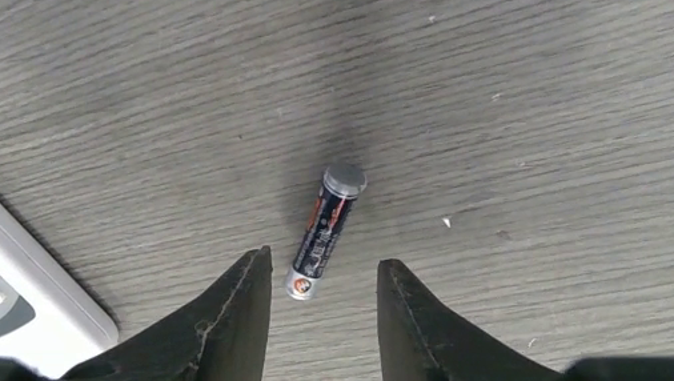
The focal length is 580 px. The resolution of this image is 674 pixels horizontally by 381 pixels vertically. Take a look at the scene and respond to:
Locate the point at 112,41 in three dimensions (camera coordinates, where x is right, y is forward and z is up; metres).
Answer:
(-0.055, 0.141, 0.036)

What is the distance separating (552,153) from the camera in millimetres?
139

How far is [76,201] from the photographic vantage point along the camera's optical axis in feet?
0.558

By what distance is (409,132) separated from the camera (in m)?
0.142

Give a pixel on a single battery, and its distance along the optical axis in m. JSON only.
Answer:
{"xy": [324, 232], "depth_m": 0.153}

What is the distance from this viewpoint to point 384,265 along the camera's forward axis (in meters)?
0.141

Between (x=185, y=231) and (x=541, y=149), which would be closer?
(x=541, y=149)

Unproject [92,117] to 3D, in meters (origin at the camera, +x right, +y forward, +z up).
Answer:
(-0.065, 0.154, 0.019)

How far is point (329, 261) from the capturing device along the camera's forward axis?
167 millimetres

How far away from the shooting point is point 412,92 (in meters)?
0.136

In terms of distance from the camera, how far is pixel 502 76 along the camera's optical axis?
5.16 inches

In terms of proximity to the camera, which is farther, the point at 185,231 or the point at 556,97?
the point at 185,231

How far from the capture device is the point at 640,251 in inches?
5.87

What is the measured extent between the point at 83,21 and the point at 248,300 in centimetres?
8.1

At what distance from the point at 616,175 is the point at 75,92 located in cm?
13.8

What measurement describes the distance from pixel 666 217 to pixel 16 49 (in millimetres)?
170

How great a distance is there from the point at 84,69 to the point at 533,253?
127 mm
